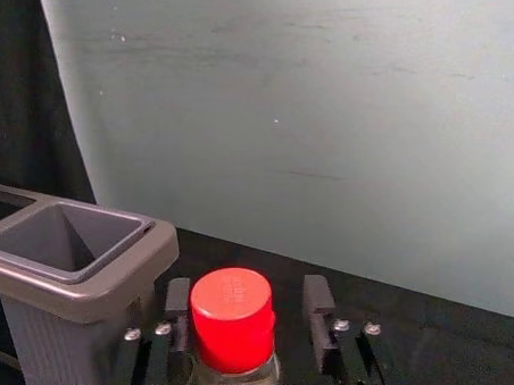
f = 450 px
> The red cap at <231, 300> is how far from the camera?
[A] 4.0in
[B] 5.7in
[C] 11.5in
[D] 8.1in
B
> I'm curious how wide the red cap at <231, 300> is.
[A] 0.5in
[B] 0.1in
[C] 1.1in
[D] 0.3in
C
